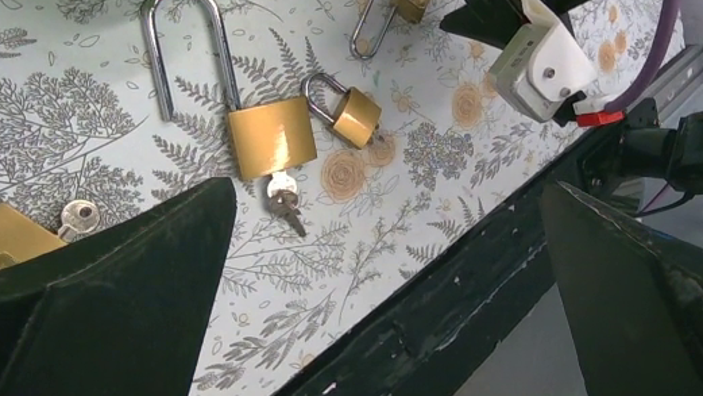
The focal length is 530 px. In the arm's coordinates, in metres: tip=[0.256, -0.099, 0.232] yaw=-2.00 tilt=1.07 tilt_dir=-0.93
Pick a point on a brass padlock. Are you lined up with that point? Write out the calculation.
Brass padlock: at (273, 135)
Spot straight below the gripper: (153, 158)
Error right in the picture ≈ 0.069 m
Error up in the picture ≈ 0.013 m
Picture right, in the arm's axes = (cos(yaw), sin(yaw)) = (cos(-2.00), sin(-2.00)) = (-0.416, -0.909)
Picture up, in the arm's axes = (-sin(yaw), cos(yaw)) = (0.909, -0.416)
Move = error right × picture right + error up × picture up = 0.069 × (-0.416, -0.909) + 0.013 × (0.909, -0.416) = (-0.017, -0.068) m
Target = tip + move = (0.256, -0.099) + (-0.017, -0.068) = (0.239, -0.167) m
Length of the move = √((-0.017)² + (-0.068)²) = 0.070 m
Lined up (within 0.02 m)? 0.070 ≥ 0.02, so no
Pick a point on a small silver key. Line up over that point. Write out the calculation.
Small silver key: at (81, 216)
Spot straight below the gripper: (153, 158)
Error right in the picture ≈ -0.039 m
Error up in the picture ≈ -0.031 m
Picture right, in the arm's axes = (cos(yaw), sin(yaw)) = (cos(-2.00), sin(-2.00)) = (-0.416, -0.909)
Picture up, in the arm's axes = (-sin(yaw), cos(yaw)) = (0.909, -0.416)
Move = error right × picture right + error up × picture up = -0.039 × (-0.416, -0.909) + (-0.031) × (0.909, -0.416) = (-0.012, 0.048) m
Target = tip + move = (0.256, -0.099) + (-0.012, 0.048) = (0.244, -0.051) m
Length of the move = √((-0.012)² + 0.048²) = 0.049 m
Lined up to begin with (within 0.02 m)? 0.049 ≥ 0.02, so no
